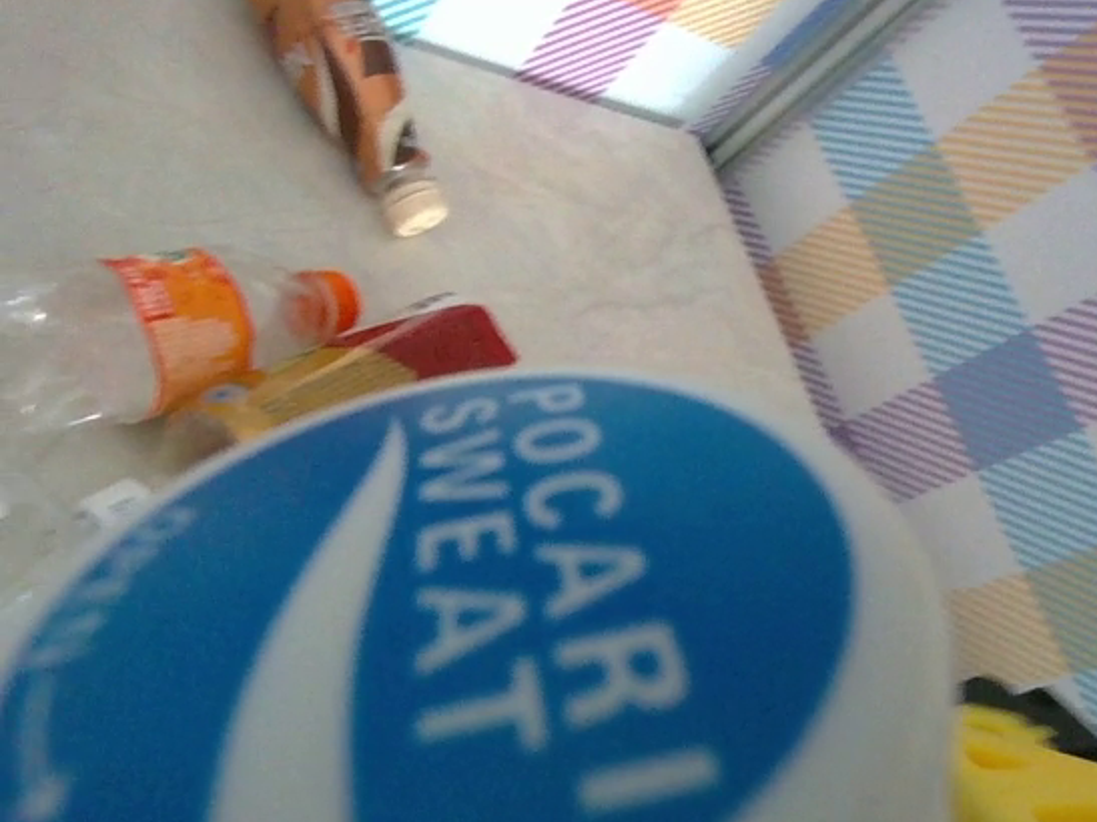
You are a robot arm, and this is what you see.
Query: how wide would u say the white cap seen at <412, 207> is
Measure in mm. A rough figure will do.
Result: 33 mm
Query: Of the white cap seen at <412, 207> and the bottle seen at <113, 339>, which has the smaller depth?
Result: the bottle
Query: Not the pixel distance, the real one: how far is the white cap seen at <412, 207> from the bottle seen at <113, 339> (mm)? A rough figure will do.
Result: 192 mm
